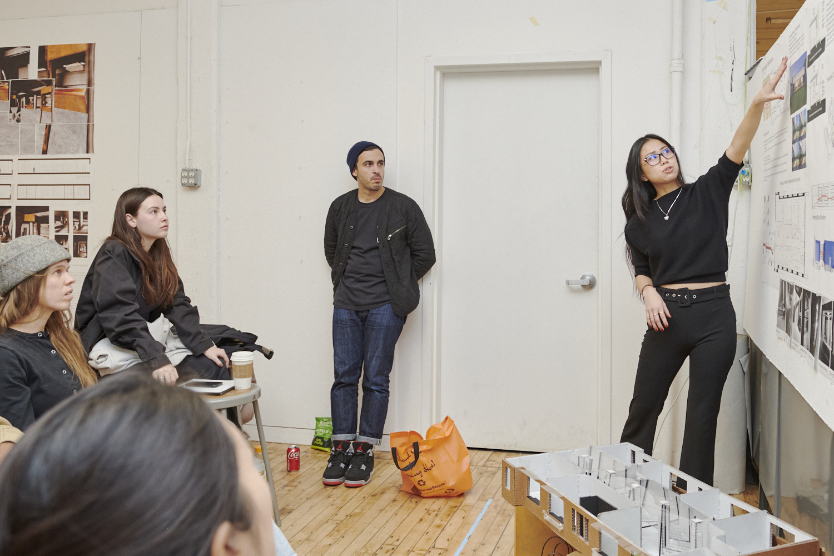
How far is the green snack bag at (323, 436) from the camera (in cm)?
378.1
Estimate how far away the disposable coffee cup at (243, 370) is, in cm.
245.7
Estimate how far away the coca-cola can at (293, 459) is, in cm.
342.6
